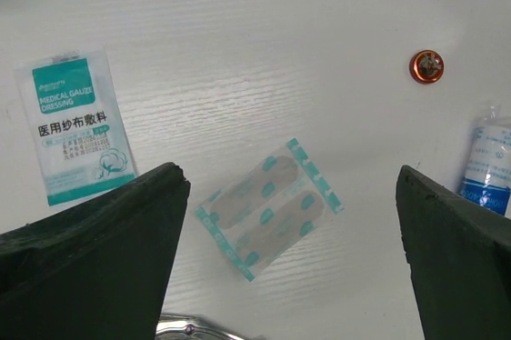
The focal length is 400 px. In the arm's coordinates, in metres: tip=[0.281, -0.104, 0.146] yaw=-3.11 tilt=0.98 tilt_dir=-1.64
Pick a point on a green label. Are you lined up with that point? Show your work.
Green label: at (62, 80)
Spot straight below the gripper: (267, 164)
Gap right in the image: about -0.141 m
Gap up in the image: about 0.056 m
Image right, in the arm's axes = (cos(yaw), sin(yaw)) = (cos(-3.11), sin(-3.11)) = (-1.000, -0.032)
Image up, in the arm's axes = (-sin(yaw), cos(yaw)) = (0.032, -1.000)
Move = gap right * image right + gap up * image up = -0.141 * (-1.000, -0.032) + 0.056 * (0.032, -1.000) = (0.143, -0.051) m
New position = tip + move = (0.281, -0.104) + (0.143, -0.051) = (0.424, -0.155) m
Distance to move = sqrt(0.143^2 + (-0.051)^2) = 0.152 m
Lined up (within 0.02 m)? 0.152 >= 0.02, so no
